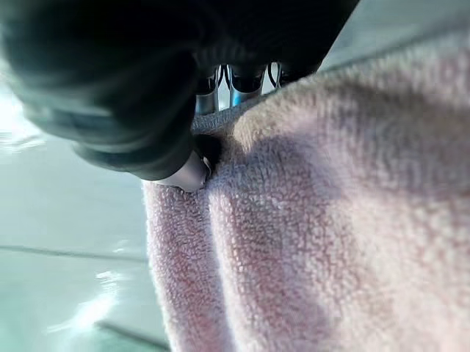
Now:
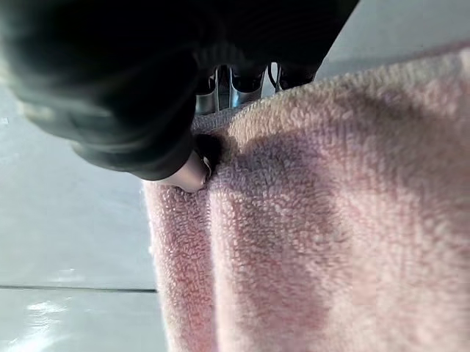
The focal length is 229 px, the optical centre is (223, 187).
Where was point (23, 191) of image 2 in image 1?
[77, 168]
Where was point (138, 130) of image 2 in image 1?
on the gripper
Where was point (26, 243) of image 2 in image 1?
[81, 217]
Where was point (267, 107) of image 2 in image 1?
moved
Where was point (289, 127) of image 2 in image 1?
moved
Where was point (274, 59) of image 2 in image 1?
on the gripper
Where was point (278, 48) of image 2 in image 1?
on the gripper
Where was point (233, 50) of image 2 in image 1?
on the gripper
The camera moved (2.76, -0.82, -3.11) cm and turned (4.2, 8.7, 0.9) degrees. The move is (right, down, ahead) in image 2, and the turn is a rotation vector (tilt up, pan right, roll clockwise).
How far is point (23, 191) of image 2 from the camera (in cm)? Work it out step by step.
Match in image 1: (77, 168)
Lens distortion: small
Without the rotation = (77, 168) rotated by (-4.2, -8.7, -0.9) degrees = (23, 186)
Shift in y = 186 - 191 = -5 px, too small to triangulate
Estimated depth ≈ 39.7 cm
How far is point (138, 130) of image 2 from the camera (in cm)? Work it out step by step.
Match in image 1: it moves with the camera, so can't triangulate
Estimated depth ≈ 5.6 cm
